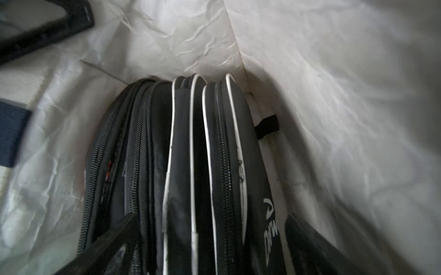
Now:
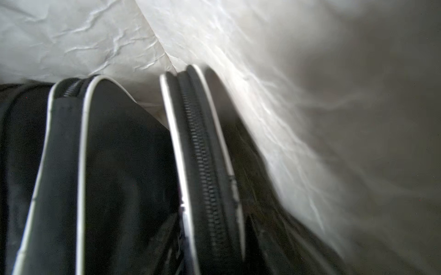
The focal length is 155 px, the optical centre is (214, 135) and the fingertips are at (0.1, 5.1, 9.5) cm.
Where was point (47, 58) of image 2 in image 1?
[164, 61]
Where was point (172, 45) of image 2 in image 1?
[248, 46]
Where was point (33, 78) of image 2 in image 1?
[152, 74]
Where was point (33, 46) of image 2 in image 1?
[159, 53]
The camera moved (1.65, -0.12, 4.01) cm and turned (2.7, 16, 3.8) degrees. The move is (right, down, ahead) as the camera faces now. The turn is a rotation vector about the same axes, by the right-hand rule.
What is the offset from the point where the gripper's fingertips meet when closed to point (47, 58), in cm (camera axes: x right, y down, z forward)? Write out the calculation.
Match in image 1: (164, 61)
Lens distortion: small
Without the rotation = (164, 61) rotated by (-2.7, -16, -3.8) degrees = (106, 65)
Shift in x = 106 - 47 = 59 px
Pixels from centre = 106 - 214 = -108 px
Depth = (focal length * move right - pixels from centre * move ahead) / shift = (155 * 1.65 - (-108) * 4.01) / 59 = (255.75 - (-433.08)) / 59 = 688.83 / 59 = 11.7 cm
Right of the camera ≈ -12.6 cm
Down from the camera ≈ -5.4 cm
Offset = (right, down, depth) - fingertips = (-12.6, -5.4, 11.7) - (0.1, 5.1, 9.5) = (-12.7, -10.5, 2.2) cm
If I closed now, would that point be between the fingertips? no
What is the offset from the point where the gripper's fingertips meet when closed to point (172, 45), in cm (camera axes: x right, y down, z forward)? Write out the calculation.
Match in image 1: (248, 46)
Lens distortion: small
Without the rotation = (248, 46) rotated by (-2.7, -16, -3.8) degrees = (198, 56)
Shift in x = 198 - 172 = 26 px
Pixels from centre = 198 - 214 = -16 px
Depth = (focal length * move right - pixels from centre * move ahead) / shift = (155 * 1.65 - (-16) * 4.01) / 26 = (255.75 - (-64.16)) / 26 = 319.91 / 26 = 12.3 cm
Right of the camera ≈ -3.4 cm
Down from the camera ≈ -6.7 cm
Offset = (right, down, depth) - fingertips = (-3.4, -6.7, 12.3) - (0.1, 5.1, 9.5) = (-3.5, -11.8, 2.8) cm
If I closed now, would that point be between the fingertips? no
